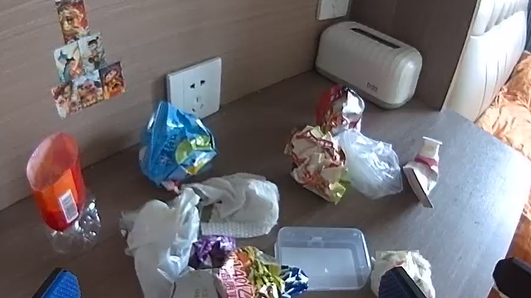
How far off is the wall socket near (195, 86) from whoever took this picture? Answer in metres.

It's roughly 0.474 metres from the lens.

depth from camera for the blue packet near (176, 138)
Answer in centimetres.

Maybe 39.6 centimetres.

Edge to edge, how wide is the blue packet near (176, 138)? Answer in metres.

0.077 metres wide.

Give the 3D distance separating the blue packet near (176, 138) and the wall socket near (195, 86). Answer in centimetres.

10.9 centimetres or so.

